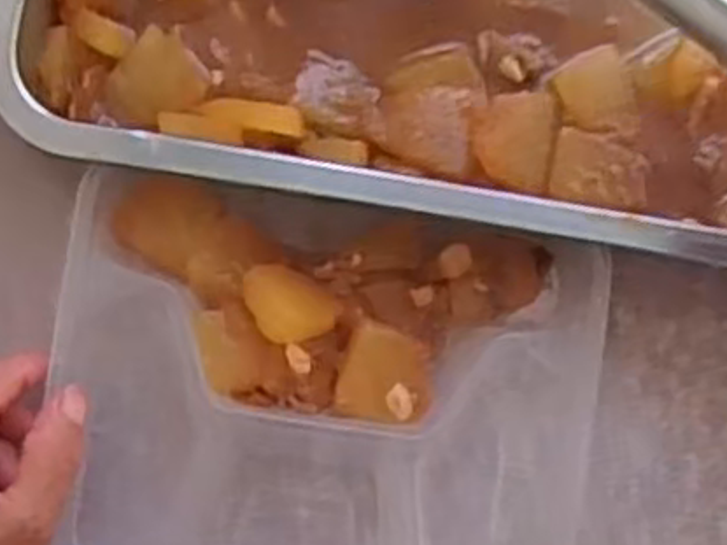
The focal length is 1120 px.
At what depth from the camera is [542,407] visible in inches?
18.16

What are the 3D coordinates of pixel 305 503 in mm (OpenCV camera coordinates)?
(-24, 95, 450)

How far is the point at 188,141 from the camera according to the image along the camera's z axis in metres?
0.439

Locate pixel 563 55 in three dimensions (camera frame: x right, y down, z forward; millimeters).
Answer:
(84, -90, 496)

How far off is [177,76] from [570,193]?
0.551 feet

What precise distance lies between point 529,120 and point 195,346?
0.542 feet

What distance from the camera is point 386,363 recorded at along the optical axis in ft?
1.453

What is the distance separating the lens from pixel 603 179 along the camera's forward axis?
1.551 ft

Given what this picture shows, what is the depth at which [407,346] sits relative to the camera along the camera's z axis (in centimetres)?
44.4

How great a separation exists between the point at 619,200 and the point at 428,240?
8.0 centimetres

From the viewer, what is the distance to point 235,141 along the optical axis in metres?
0.444

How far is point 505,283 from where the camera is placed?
1.507ft

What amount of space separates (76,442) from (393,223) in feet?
0.518

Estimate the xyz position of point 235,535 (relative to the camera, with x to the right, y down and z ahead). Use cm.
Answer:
(-5.2, 10.7, 44.3)

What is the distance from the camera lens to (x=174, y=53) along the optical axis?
0.469 m

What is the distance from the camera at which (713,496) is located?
1.532ft
